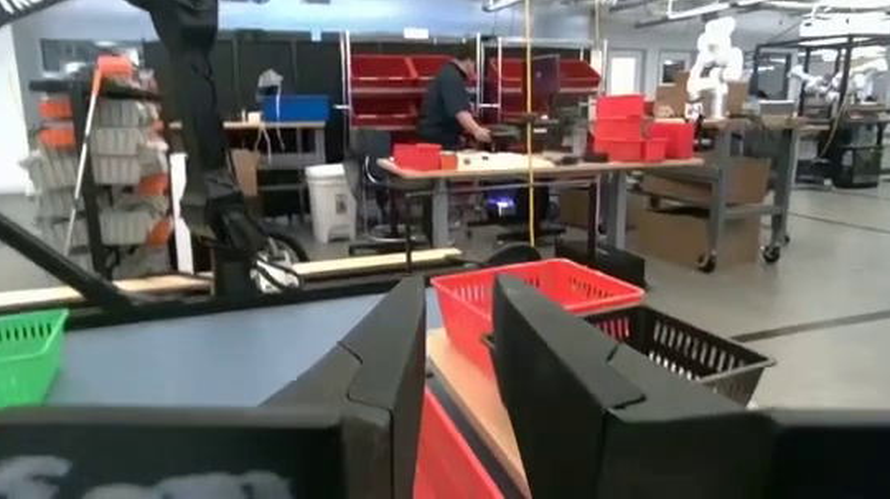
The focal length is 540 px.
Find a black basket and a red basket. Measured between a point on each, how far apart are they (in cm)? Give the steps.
Black basket: pixel (701, 356), depth ≈ 37.5 cm
Red basket: pixel (576, 285), depth ≈ 50.3 cm
Gap across the image ≈ 5.8 cm
Depth gap = 50.3 - 37.5 = 12.8 cm
Straight-line distance = sqrt(gap across the image^2 + depth gap^2) = sqrt(5.8^2 + 12.8^2) = 14.1 cm
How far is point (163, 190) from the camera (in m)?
2.586
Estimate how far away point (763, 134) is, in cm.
329.9
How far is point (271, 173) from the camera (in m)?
3.923
